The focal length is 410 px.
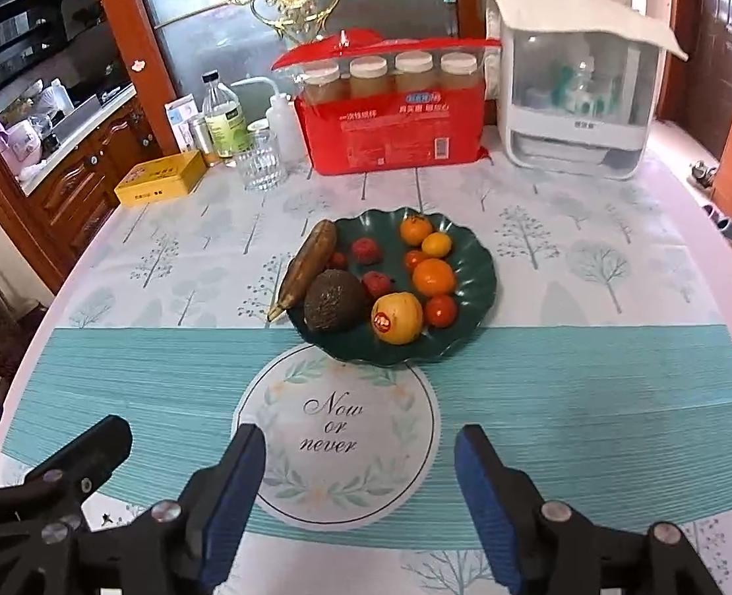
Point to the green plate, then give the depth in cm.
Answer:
[474,262], 46.1 cm

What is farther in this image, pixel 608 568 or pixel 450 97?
pixel 450 97

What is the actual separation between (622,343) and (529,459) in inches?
7.05

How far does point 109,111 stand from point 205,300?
5.403ft

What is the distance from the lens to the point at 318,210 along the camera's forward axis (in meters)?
0.604

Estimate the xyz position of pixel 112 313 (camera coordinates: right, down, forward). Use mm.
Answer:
(-380, 18, 520)

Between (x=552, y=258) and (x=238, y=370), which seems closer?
(x=238, y=370)

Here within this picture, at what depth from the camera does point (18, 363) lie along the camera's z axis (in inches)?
44.53

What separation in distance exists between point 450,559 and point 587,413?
0.190 meters

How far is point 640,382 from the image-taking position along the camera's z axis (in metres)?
0.346

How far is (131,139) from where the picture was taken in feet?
5.453

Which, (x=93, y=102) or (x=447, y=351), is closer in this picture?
(x=447, y=351)

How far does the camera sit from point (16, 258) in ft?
3.572

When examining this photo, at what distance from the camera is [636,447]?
11.96 inches

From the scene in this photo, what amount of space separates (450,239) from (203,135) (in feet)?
1.834

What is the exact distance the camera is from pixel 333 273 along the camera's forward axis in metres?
0.419

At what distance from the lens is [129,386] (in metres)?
0.428

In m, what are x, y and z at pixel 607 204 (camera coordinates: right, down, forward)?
(0.377, -0.152, 0.539)
